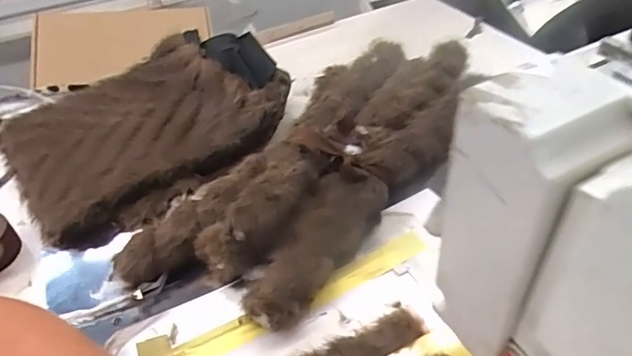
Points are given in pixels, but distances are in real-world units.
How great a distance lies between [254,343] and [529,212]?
10.65 inches

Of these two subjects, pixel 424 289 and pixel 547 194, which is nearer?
pixel 547 194

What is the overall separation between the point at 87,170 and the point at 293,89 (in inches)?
11.02

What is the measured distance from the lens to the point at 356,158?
0.44 metres

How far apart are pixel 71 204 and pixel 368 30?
1.830 ft

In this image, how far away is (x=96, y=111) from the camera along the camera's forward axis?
59.3cm

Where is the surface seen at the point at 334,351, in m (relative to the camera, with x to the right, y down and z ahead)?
(0.013, 0.124, 0.345)

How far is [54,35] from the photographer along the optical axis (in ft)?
3.10

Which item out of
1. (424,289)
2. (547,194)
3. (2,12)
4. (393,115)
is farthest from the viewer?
(2,12)

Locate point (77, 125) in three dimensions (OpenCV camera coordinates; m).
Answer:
(-0.292, -0.065, 0.586)

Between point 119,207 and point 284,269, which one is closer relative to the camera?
point 284,269

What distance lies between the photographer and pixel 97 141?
1.817 ft

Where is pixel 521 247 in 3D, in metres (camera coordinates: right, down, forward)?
(0.070, 0.023, 0.162)

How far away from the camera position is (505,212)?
0.16m

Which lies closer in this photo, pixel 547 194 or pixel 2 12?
pixel 547 194

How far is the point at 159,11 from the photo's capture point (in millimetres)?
957

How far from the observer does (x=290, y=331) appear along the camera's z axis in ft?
1.22

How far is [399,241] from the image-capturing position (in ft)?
1.42

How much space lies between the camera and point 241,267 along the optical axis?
15.66 inches

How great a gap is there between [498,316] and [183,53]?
1.792ft

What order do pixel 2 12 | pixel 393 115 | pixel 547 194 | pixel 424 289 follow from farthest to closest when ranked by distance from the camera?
pixel 2 12 > pixel 393 115 > pixel 424 289 > pixel 547 194

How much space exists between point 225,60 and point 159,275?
29.1 cm

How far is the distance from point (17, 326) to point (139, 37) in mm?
800
